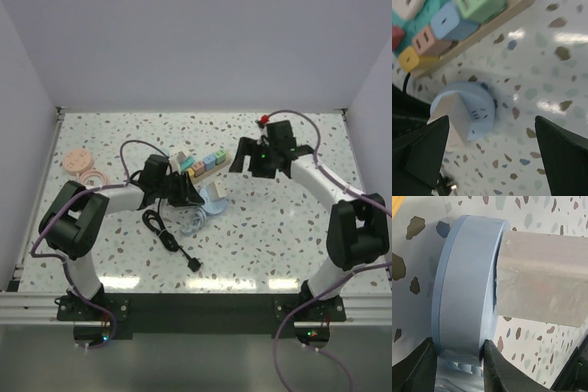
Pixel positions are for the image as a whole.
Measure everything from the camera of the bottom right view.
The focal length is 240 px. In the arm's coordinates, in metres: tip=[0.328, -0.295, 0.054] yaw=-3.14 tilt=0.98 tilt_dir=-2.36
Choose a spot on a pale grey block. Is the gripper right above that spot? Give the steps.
Pale grey block: pixel (552, 281)
Going straight down, the gripper lands at: (418, 327)
Error right in the image ≈ 0.018 m
Error up in the image ≈ 0.042 m
Image right, in the arm's axes = (cos(yaw), sin(yaw)) = (cos(-3.14), sin(-3.14)) = (-1.000, -0.002)
Image up, in the arm's axes = (-sin(yaw), cos(yaw)) = (0.002, -1.000)
Move = error right * image right + error up * image up = 0.018 * (-1.000, -0.002) + 0.042 * (0.002, -1.000) = (-0.018, -0.042) m
New position = tip + move = (0.328, -0.295) + (-0.018, -0.042) = (0.310, -0.337) m
Length of the move = sqrt((-0.018)^2 + (-0.042)^2) = 0.046 m
Lined up (within 0.02 m)? 0.046 >= 0.02, so no
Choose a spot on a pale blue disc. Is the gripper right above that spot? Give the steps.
Pale blue disc: pixel (462, 278)
Going straight down, the gripper lands at: (418, 327)
Error right in the image ≈ -0.014 m (measured parallel to the ground, though from here the point appears right of the landing spot)
Error up in the image ≈ 0.044 m
Image right, in the arm's axes = (cos(yaw), sin(yaw)) = (cos(-3.14), sin(-3.14)) = (-1.000, -0.002)
Image up, in the arm's axes = (-sin(yaw), cos(yaw)) = (0.002, -1.000)
Move = error right * image right + error up * image up = -0.014 * (-1.000, -0.002) + 0.044 * (0.002, -1.000) = (0.014, -0.044) m
New position = tip + move = (0.328, -0.295) + (0.014, -0.044) = (0.342, -0.339) m
Length of the move = sqrt(0.014^2 + (-0.044)^2) = 0.046 m
Lined up (within 0.02 m)? 0.046 >= 0.02, so no
